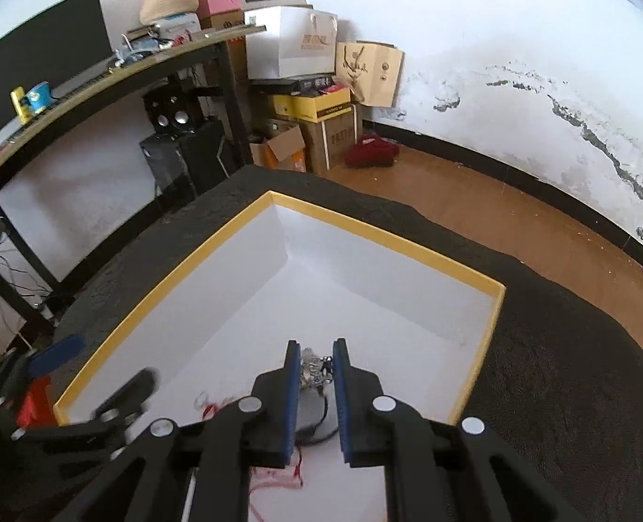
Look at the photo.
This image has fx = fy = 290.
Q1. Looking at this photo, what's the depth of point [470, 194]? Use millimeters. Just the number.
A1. 1169

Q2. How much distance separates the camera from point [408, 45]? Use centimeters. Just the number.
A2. 106.8

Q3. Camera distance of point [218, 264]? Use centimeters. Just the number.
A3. 27.1

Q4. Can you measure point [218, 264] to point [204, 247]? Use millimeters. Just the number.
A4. 28

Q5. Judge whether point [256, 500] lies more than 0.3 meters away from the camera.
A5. no

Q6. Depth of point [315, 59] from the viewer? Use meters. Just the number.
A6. 1.105

